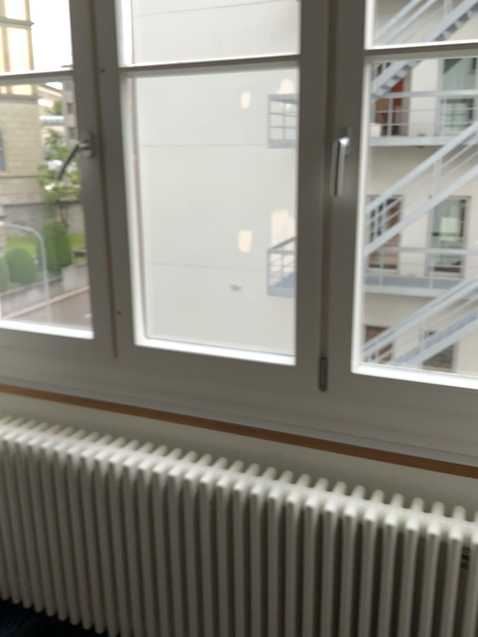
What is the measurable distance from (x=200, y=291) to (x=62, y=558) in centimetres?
207

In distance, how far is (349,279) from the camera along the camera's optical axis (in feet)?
4.71

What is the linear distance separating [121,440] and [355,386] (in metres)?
0.70

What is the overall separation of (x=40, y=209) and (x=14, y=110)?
0.38 metres

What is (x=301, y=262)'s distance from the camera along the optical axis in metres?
1.50

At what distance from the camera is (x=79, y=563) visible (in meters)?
1.84

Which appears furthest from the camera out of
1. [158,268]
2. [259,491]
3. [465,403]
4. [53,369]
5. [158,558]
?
[158,268]

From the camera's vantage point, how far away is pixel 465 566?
1.41 metres

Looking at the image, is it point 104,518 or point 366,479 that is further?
point 104,518

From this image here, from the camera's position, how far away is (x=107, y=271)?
5.53 feet

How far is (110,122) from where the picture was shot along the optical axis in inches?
61.7

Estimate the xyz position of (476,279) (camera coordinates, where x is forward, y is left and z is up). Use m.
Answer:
(3.02, -1.18, 0.19)

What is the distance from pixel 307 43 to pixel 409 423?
0.91 metres

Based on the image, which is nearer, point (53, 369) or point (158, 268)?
point (53, 369)

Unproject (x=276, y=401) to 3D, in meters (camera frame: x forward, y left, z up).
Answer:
(1.62, -0.10, -0.22)

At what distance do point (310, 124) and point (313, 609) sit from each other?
1.17m

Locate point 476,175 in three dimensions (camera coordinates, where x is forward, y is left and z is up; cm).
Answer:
(269, -106, 64)

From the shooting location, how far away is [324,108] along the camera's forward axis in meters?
1.34

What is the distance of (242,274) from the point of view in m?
3.65

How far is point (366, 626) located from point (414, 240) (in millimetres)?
3797

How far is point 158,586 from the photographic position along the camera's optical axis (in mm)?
1733

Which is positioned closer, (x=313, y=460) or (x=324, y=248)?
(x=324, y=248)

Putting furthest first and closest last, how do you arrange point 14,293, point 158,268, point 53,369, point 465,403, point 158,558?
point 158,268, point 14,293, point 53,369, point 158,558, point 465,403
